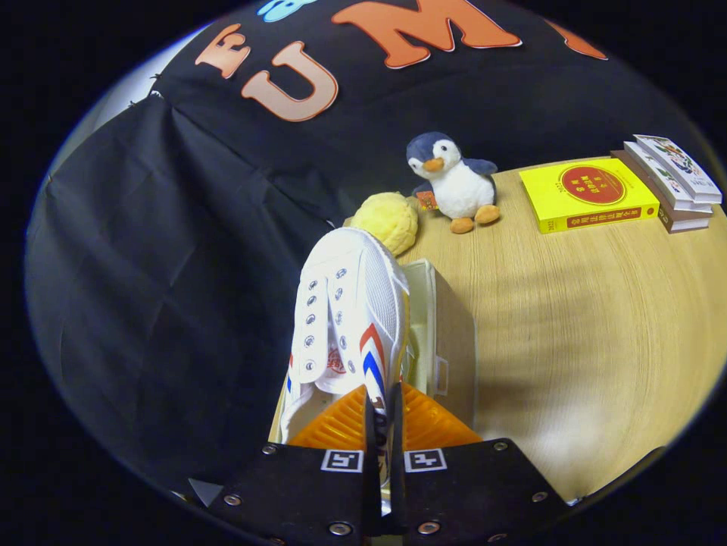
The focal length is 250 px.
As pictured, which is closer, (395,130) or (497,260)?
(497,260)

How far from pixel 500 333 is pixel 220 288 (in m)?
0.885

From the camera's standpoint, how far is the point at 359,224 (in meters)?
0.493

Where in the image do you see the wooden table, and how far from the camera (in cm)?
[594,327], 20.9 cm

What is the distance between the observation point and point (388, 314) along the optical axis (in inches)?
5.53

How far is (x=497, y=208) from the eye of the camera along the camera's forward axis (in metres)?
0.392

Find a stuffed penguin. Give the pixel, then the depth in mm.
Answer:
(453, 182), 398 mm

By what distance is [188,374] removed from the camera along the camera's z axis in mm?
645

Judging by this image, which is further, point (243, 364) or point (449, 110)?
point (243, 364)

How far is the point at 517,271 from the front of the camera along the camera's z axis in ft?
1.105

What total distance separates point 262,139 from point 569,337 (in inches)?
41.86

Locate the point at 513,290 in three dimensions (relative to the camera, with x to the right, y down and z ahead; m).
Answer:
(0.225, 0.028, 0.324)

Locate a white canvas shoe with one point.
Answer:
(344, 311)

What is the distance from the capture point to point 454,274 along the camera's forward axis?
41.3 cm

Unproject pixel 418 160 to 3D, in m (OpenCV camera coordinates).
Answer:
(0.091, -0.225, 0.384)

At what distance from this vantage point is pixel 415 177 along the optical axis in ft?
2.324

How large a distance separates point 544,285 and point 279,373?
0.983 metres

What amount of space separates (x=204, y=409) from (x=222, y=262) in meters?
0.644

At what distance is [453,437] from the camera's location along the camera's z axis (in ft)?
0.242

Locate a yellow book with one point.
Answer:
(587, 195)

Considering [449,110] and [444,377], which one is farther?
[449,110]

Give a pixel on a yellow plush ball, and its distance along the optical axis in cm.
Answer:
(387, 221), 46.8 cm

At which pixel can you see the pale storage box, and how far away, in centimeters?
(447,334), 21.6 centimeters
